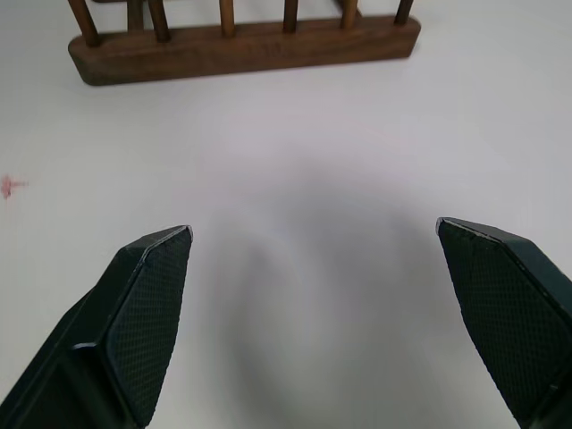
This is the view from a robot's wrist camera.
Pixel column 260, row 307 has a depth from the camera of 14 cm.
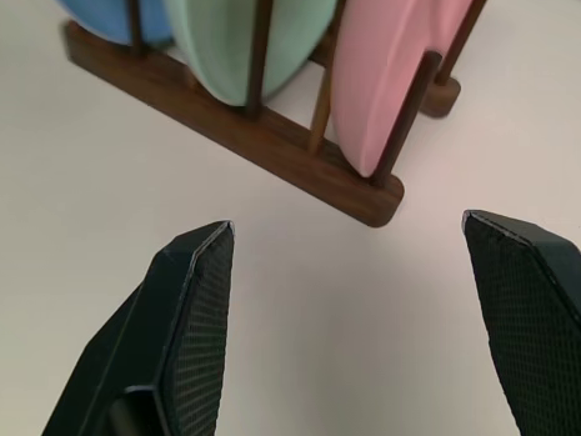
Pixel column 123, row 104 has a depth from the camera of 28 cm.
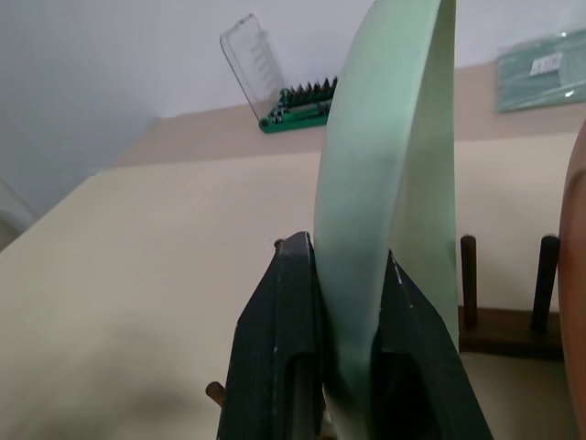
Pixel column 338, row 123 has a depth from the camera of 7 cm.
